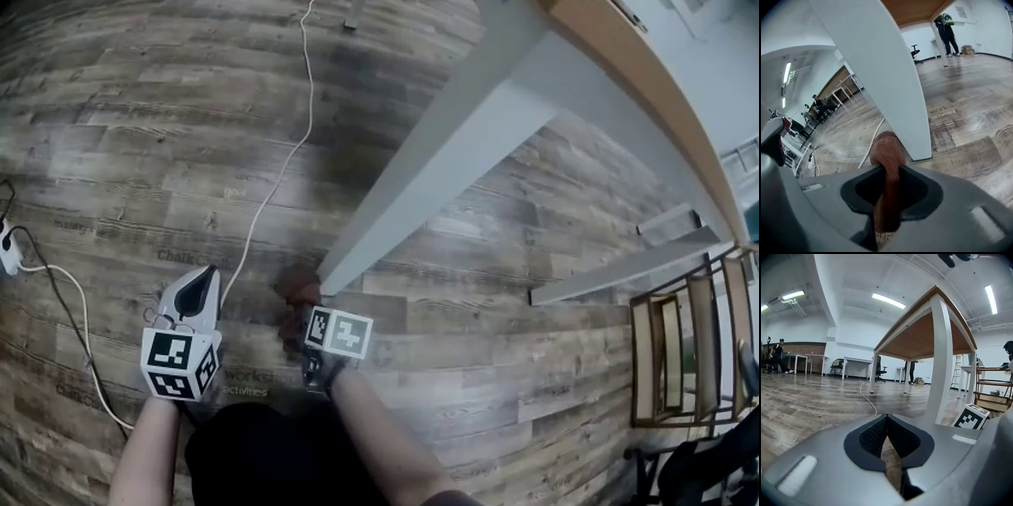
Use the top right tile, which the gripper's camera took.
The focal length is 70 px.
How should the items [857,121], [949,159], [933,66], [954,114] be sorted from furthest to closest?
[933,66] > [857,121] > [954,114] > [949,159]

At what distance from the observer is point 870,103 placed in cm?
79.1

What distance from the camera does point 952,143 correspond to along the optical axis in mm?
158

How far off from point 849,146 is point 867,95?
3.546 ft

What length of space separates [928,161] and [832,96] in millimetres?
4726

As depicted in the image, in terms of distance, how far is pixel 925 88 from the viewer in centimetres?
44.4

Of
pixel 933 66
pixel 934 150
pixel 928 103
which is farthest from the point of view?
pixel 933 66

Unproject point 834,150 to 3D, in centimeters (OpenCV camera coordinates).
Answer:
(-38.9, 17.3, 47.2)

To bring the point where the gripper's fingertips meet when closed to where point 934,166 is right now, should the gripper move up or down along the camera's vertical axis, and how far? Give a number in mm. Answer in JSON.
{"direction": "down", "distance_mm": 49}

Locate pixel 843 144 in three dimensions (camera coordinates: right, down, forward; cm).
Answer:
(-28.9, 12.1, 45.0)

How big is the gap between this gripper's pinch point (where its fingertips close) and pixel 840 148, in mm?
453

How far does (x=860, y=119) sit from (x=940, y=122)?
556 mm

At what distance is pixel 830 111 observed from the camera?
11.318 ft

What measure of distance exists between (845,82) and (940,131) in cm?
372.4

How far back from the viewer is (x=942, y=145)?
17.3 cm

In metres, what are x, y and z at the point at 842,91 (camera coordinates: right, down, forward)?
(-2.320, -1.755, 3.361)

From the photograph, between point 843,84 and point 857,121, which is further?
point 843,84

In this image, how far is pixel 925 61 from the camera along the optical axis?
6.033 ft

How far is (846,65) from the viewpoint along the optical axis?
237.5 cm

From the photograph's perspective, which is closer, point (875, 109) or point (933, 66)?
point (875, 109)

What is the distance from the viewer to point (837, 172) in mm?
299

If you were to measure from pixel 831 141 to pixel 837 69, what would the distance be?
3708 millimetres

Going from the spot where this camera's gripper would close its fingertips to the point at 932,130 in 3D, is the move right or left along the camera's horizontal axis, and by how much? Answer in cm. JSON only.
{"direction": "right", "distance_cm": 15.0}

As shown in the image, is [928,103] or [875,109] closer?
[928,103]

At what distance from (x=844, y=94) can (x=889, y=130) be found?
4224mm

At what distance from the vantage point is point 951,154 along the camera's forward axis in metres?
0.143

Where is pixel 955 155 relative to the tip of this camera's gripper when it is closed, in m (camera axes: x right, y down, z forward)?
(0.170, 0.022, 0.030)
